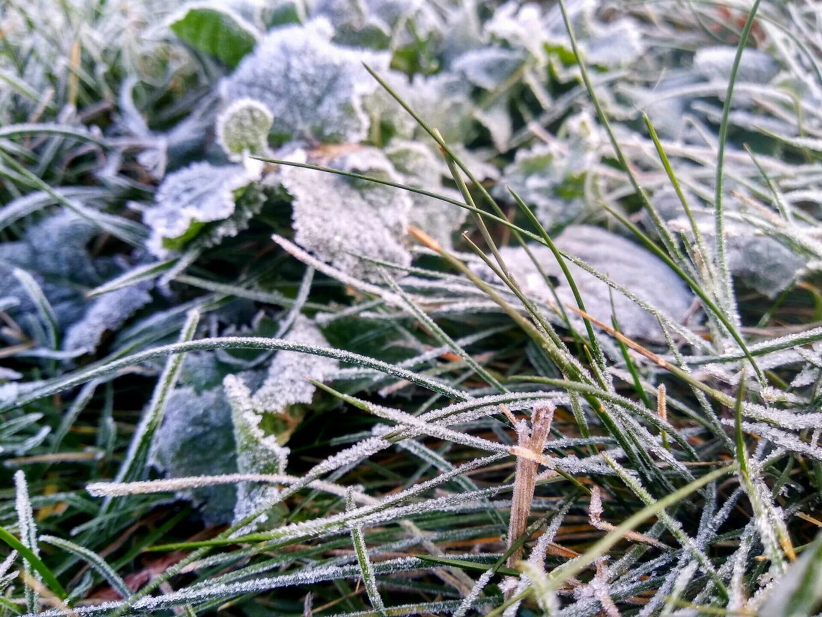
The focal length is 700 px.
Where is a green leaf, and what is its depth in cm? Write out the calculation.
Position in the image: (216, 34)
Endpoints: (176, 20), (253, 47)
Apparent size = √((253 − 176)² + (47 − 20)²) = 82 px
Real size ≈ 3.0 cm
Distance from the camera = focal length × real size ÷ apparent size = 700 × 3.0 ÷ 82 = 25.6 cm
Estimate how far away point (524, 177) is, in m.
0.271
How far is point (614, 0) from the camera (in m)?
0.338
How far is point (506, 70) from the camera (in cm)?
28.2
